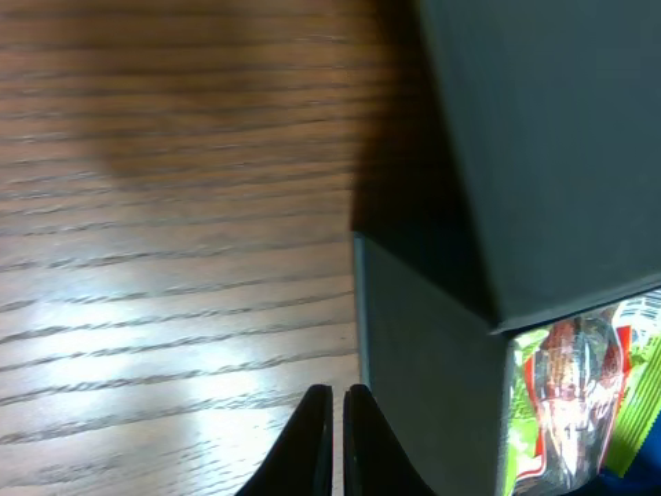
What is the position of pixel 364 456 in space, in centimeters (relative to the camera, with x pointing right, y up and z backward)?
(0.5, -3.0, -6.4)

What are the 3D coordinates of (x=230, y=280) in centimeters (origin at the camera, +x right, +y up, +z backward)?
(-3.4, -1.1, -15.4)

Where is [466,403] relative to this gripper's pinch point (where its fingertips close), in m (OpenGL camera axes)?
(0.035, -0.006, -0.018)

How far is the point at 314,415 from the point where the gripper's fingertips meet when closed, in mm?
19

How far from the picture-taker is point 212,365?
0.534 feet

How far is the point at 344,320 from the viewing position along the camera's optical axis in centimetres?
17.6

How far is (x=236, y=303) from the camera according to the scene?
0.158m

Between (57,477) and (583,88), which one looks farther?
(57,477)

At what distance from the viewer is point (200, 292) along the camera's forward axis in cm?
15.2

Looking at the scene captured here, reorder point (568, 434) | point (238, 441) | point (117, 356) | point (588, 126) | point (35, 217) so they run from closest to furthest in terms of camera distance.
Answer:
point (588, 126), point (35, 217), point (117, 356), point (238, 441), point (568, 434)

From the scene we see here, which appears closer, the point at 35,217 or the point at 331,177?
the point at 35,217

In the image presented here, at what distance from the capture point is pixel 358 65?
0.479 ft

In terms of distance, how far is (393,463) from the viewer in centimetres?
6.1

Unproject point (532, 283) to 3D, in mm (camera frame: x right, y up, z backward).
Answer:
(41, -7, -90)

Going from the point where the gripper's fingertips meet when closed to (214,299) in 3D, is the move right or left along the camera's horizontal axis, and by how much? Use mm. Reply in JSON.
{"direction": "left", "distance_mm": 40}

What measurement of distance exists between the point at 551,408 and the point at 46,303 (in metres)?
0.201

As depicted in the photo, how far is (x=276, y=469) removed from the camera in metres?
0.060

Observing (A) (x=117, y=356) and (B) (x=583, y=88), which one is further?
(A) (x=117, y=356)

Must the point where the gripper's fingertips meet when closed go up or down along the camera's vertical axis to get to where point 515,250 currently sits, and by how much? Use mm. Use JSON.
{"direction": "up", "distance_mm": 33}

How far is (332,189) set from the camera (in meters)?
0.157

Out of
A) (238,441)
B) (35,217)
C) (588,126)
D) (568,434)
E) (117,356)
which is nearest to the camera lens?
(588,126)

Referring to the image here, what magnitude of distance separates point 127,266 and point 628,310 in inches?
8.33

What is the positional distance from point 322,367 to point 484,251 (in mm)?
108

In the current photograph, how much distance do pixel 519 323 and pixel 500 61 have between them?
56mm

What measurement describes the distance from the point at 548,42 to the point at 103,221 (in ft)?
0.420

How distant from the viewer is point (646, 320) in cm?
20.4

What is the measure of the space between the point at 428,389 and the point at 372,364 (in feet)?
0.160
